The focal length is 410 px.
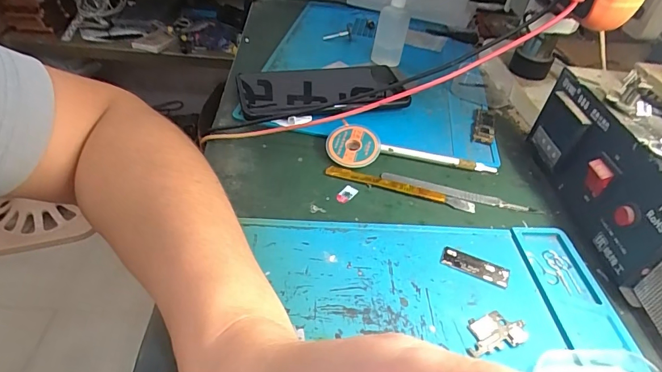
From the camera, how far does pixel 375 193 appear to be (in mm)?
320

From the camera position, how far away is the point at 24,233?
3.634ft

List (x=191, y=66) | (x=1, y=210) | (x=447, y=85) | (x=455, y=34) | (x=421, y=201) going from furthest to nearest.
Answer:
1. (x=1, y=210)
2. (x=191, y=66)
3. (x=455, y=34)
4. (x=447, y=85)
5. (x=421, y=201)

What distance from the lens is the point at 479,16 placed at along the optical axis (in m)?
0.566

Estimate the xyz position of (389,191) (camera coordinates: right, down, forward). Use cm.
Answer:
(4.6, 0.5, 32.1)

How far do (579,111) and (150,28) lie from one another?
96.7cm

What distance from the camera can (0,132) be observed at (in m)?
0.218

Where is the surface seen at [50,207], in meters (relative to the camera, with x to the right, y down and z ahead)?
(-0.777, 0.061, 1.129)

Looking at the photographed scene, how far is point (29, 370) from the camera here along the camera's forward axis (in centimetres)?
93.7

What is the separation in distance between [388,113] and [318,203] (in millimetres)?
147

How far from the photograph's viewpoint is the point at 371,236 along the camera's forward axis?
283mm

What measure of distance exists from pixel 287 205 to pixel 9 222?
1.189m

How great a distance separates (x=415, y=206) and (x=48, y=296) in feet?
3.475

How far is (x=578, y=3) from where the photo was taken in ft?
0.842

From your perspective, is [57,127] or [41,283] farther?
[41,283]

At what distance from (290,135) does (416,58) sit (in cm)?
22.2

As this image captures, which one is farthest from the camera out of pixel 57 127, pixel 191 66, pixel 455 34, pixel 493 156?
pixel 191 66

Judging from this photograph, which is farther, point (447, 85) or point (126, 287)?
point (126, 287)

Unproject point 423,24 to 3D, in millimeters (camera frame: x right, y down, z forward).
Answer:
(123, -216, 541)

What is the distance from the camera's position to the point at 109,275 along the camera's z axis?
104.3cm

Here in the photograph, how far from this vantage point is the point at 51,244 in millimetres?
1096

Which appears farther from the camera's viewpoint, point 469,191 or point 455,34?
point 455,34

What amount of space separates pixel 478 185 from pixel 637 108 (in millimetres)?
117
